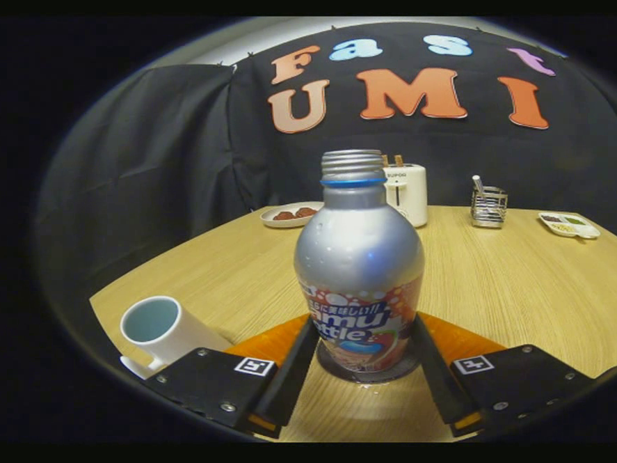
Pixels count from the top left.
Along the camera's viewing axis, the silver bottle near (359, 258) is 0.090 m out.
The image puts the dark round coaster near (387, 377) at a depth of 0.130 m.
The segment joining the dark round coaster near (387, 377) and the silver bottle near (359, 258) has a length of 0.129 m.
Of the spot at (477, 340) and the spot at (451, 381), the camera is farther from the spot at (477, 340).
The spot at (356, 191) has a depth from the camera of 0.093 m.
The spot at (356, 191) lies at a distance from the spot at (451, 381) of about 0.100 m.
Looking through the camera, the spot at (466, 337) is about 0.083 m away.
